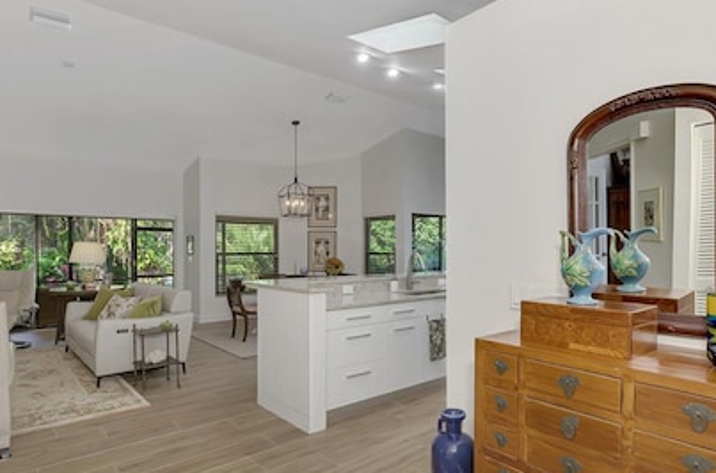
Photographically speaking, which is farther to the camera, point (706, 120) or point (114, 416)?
point (114, 416)

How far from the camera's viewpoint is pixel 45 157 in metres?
7.24

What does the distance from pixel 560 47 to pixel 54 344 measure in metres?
6.84

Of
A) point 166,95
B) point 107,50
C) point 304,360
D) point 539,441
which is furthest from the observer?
point 166,95

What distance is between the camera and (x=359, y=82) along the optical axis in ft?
18.8

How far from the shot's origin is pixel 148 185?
824 centimetres

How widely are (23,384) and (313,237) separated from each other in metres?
5.59

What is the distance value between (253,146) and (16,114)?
3.36 m

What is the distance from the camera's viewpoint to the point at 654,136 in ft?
5.72

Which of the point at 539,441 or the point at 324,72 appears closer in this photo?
the point at 539,441

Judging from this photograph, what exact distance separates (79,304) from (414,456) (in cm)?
460

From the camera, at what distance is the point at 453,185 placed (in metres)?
2.43

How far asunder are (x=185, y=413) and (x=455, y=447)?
8.54ft

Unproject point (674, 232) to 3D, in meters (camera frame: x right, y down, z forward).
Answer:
(1.15, -0.01, 1.69)

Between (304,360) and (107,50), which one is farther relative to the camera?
(107,50)

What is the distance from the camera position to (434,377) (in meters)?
4.29

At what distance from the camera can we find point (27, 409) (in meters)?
3.71

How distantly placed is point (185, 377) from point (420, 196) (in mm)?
5132

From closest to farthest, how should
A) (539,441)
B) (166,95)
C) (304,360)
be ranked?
1. (539,441)
2. (304,360)
3. (166,95)

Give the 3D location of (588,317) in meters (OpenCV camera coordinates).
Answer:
(0.75, 0.26, 1.49)

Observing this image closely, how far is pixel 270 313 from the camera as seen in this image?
3.79 metres

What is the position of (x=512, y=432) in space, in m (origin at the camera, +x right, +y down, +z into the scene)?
(0.55, 0.70, 1.62)

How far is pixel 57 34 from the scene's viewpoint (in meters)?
4.33
